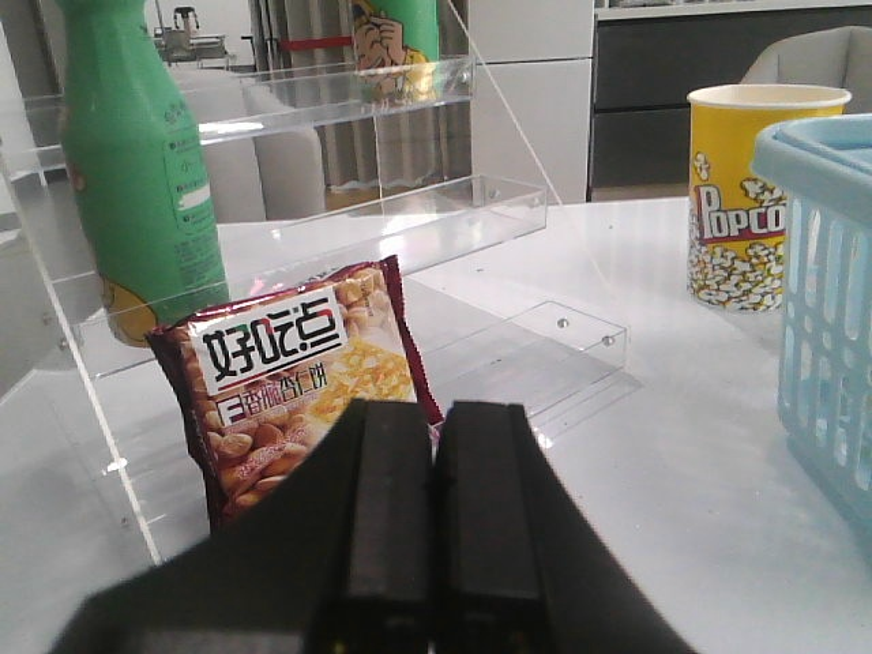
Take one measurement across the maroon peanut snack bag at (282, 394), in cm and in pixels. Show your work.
Physical size ≈ 14.4 cm
Edge pixels: (184, 427), (417, 349)
Size in pixels = √((417 - 184)² + (427 - 349)²) = 246 px
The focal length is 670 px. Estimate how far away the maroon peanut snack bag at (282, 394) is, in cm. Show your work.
Depth = focal length · physical size / size in pixels = 670 · 14.4 / 246 = 39.2 cm
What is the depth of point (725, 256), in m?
0.551
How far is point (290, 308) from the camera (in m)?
0.372
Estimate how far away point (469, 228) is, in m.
0.506
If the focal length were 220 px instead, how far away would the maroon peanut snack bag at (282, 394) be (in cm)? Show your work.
Depth = focal length · physical size / size in pixels = 220 · 14.4 / 246 = 12.9 cm
